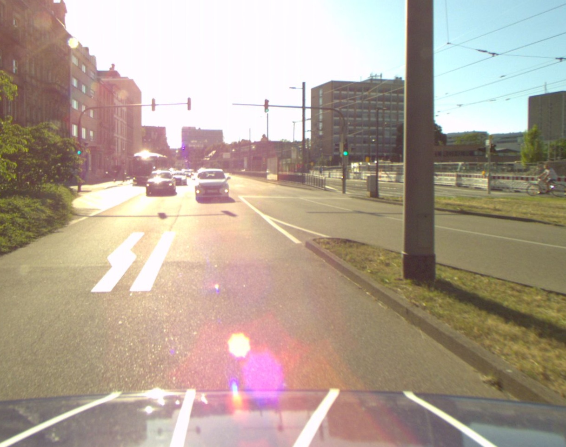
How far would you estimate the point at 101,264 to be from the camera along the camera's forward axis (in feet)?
23.5

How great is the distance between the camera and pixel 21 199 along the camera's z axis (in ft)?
35.4

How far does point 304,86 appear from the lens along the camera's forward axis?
119ft

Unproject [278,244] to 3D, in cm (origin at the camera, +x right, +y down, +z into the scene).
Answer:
(-20, 40, 861)

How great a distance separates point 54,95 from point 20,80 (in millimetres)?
8937

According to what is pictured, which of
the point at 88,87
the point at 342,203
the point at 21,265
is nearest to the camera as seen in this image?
the point at 21,265

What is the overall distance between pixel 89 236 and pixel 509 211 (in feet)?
48.0

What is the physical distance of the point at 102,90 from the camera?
60.1m

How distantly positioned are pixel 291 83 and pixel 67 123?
2694 centimetres

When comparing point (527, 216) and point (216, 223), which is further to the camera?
point (527, 216)

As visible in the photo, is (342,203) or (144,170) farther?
(144,170)

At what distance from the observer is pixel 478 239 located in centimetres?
1030

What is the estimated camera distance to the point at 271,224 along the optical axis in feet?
37.4

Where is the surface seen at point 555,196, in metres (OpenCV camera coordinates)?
(13.27, -1.55, 25.06)

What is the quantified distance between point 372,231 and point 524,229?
437cm

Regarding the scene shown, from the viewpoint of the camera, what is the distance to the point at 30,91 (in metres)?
33.6

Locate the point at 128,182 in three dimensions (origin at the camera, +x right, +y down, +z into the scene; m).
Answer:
(-15.62, -4.02, 39.92)

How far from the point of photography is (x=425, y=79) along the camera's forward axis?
5.24 meters

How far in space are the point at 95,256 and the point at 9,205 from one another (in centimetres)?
335

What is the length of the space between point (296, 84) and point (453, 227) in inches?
1057

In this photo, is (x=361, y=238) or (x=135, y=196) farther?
(x=135, y=196)

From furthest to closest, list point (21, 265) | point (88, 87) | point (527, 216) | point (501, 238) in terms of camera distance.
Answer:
1. point (88, 87)
2. point (527, 216)
3. point (501, 238)
4. point (21, 265)

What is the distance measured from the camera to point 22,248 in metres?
7.88
